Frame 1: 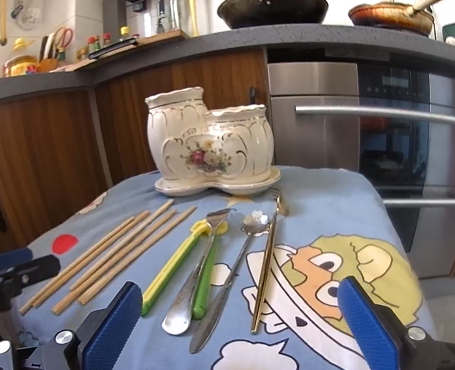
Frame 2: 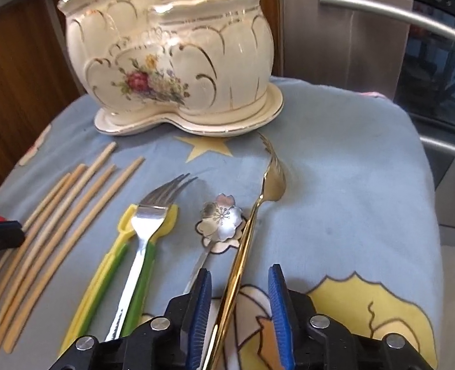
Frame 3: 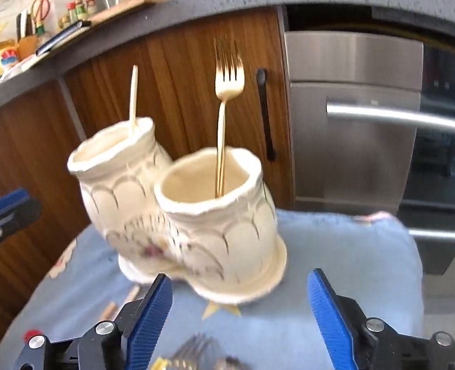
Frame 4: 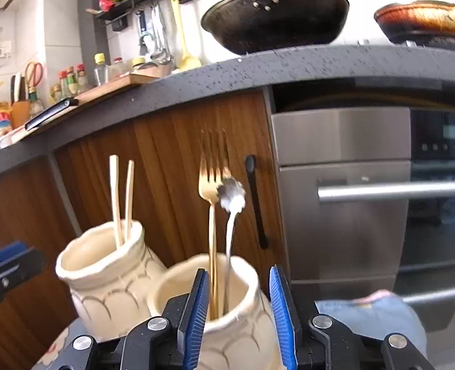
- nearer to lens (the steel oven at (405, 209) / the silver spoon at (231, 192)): silver spoon
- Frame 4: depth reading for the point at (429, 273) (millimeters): 341
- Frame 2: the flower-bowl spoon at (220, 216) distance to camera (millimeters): 153
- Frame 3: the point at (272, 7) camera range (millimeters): 283
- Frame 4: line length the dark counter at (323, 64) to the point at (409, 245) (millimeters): 319
